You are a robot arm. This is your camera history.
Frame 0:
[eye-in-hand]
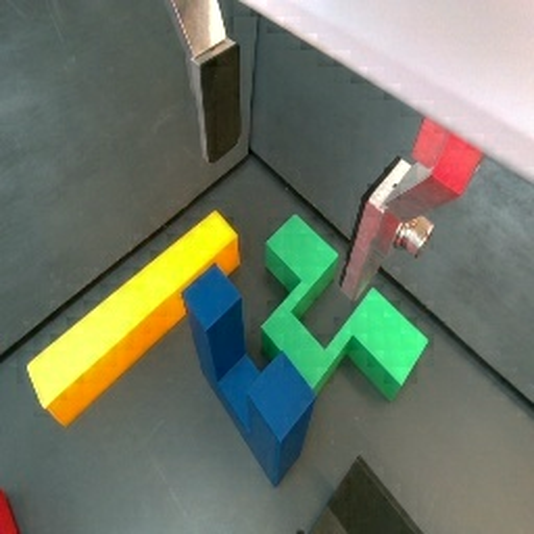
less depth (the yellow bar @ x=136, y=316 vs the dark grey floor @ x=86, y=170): yellow bar
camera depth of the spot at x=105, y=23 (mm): 336
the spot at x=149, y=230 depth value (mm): 370
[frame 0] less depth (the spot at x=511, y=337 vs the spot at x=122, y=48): spot at x=511, y=337
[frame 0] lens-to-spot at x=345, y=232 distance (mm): 369
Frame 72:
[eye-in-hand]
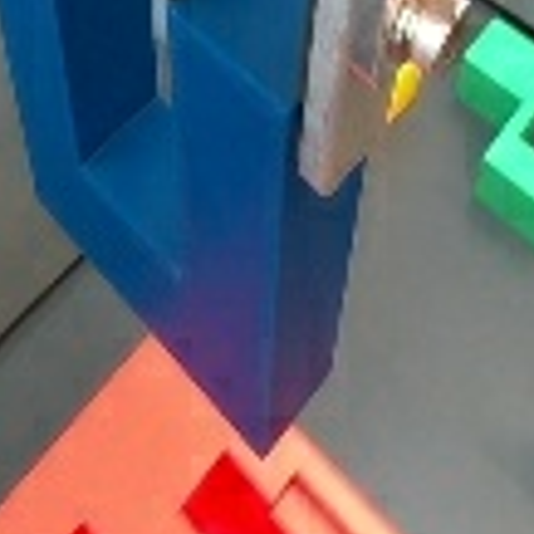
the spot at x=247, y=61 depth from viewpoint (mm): 139
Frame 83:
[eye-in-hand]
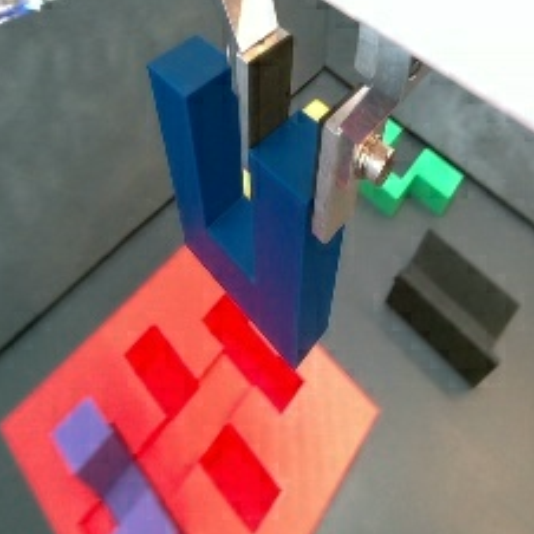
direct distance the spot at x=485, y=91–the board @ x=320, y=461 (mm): 286
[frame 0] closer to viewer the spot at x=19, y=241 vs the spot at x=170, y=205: spot at x=19, y=241
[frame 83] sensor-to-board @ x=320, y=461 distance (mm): 313
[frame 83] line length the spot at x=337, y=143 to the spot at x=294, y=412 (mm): 253
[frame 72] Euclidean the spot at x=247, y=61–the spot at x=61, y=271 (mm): 365
